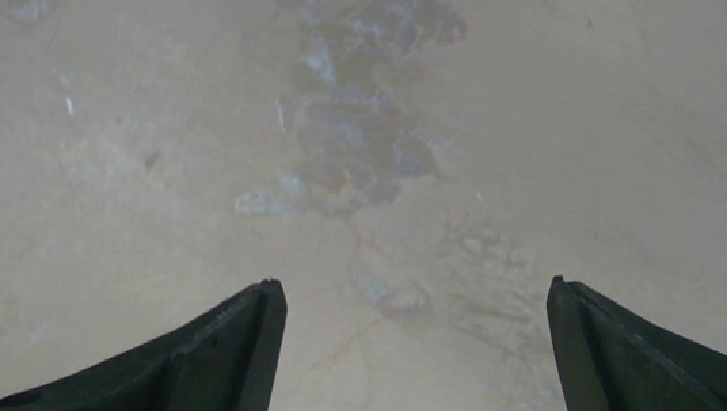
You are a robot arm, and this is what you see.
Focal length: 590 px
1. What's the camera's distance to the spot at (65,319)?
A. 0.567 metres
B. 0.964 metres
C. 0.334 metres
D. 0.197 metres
C
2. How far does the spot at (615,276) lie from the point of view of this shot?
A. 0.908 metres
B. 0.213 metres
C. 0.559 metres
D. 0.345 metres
D
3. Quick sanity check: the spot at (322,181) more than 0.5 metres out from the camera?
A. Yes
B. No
B
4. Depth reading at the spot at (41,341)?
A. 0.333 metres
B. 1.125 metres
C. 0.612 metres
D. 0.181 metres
A
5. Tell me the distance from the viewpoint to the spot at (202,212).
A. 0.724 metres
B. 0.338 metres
B
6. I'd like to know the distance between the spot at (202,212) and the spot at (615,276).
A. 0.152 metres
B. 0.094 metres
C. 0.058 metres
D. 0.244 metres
D
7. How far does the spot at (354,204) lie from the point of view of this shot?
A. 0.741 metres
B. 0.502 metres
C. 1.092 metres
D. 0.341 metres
D
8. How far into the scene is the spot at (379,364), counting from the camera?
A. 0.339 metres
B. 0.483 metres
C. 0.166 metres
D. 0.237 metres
A
